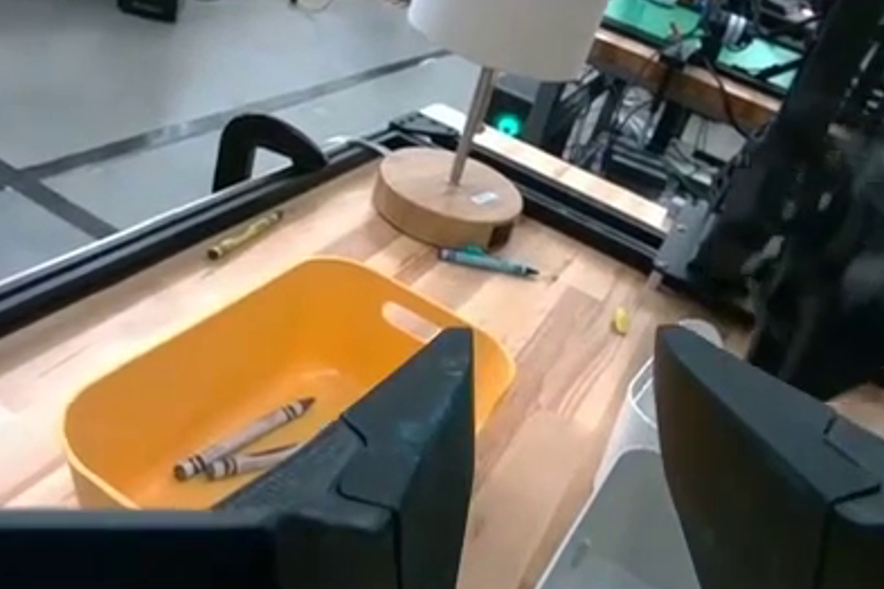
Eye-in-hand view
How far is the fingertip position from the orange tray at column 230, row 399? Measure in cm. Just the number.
34.3

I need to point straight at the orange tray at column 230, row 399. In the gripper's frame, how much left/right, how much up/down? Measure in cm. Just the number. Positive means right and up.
-16.3, -16.7

